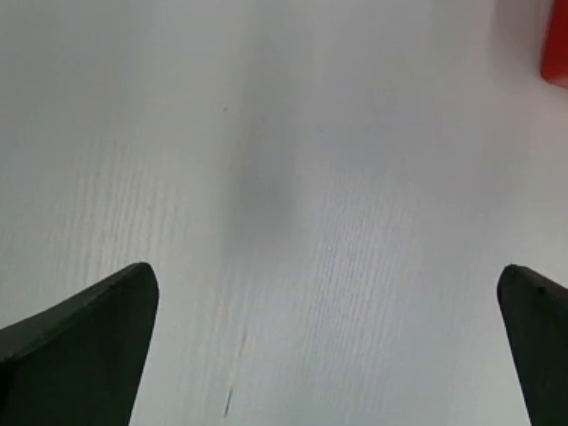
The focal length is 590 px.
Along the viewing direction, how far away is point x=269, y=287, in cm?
~32.6 cm

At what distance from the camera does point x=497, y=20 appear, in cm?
~32.4 cm

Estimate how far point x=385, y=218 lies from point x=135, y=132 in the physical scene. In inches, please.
~5.6 in

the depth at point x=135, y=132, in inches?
~12.4 in

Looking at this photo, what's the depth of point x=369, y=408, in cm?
~33.5 cm

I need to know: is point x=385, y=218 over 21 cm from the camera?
yes

